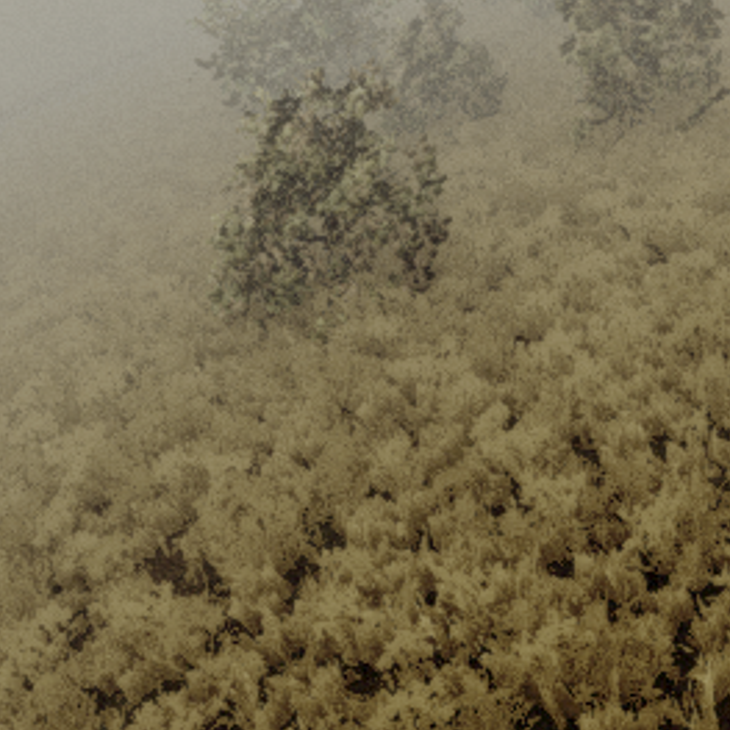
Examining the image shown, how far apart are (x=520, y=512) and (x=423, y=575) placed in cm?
93

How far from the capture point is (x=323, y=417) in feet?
32.2

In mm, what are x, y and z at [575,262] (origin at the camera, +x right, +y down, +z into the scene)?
(2533, -1251, 10330)

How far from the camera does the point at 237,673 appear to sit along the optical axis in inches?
269

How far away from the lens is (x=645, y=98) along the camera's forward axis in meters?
15.9

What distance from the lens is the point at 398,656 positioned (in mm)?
6710

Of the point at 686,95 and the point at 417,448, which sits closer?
the point at 417,448

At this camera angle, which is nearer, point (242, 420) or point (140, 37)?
point (242, 420)

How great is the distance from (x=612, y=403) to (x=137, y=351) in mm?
7434

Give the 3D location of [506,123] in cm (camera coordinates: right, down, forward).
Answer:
(292, -500, 1752)

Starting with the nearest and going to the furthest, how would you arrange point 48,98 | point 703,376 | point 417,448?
point 703,376 < point 417,448 < point 48,98

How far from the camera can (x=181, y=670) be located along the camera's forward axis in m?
7.55

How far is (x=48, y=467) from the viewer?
11029 mm

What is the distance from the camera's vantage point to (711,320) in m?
8.24

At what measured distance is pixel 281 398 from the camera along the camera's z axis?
35.9ft

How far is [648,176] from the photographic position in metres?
12.5

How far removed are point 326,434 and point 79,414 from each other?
14.8 feet

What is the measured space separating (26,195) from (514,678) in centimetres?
2319

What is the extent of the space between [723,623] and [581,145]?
10.1 metres

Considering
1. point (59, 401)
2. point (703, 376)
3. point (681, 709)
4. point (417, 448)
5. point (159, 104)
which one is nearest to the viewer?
point (681, 709)

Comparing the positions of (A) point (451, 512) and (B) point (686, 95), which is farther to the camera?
(B) point (686, 95)

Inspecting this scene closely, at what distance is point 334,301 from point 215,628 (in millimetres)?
5597

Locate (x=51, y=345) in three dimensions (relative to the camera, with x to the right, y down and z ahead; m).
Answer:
(-4.75, -0.43, 14.57)
